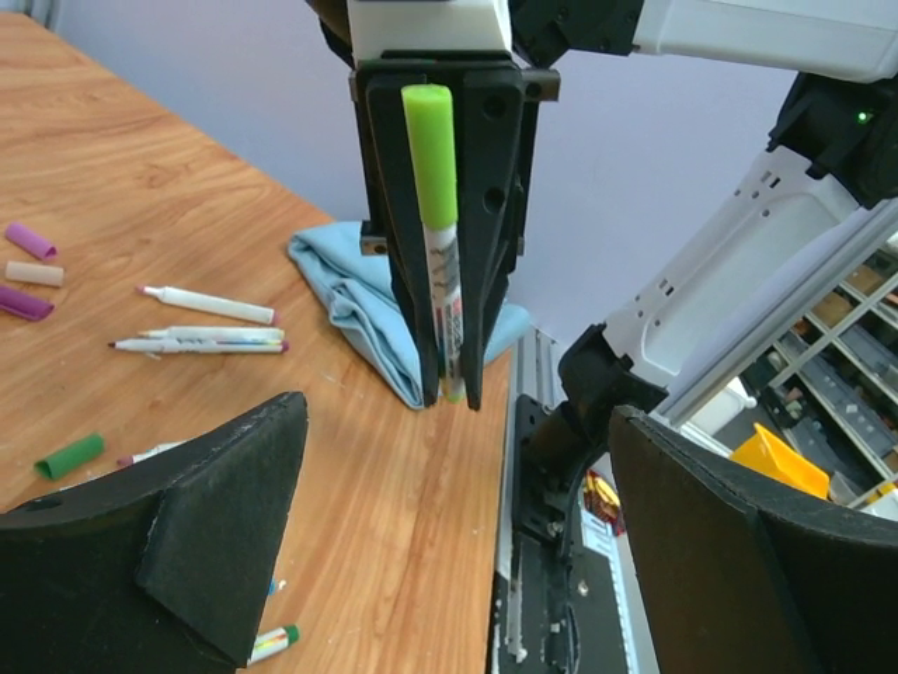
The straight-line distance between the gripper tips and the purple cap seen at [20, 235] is 39.0 cm.
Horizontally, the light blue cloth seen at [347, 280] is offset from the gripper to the left.
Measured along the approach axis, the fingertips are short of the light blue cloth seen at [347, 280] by 32.0 cm.
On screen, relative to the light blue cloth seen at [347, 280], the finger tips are lower.
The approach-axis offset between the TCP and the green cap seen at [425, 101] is 4.6 cm.
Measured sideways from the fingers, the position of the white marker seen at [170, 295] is 22.4 cm to the left.
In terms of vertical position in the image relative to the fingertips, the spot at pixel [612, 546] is further down.
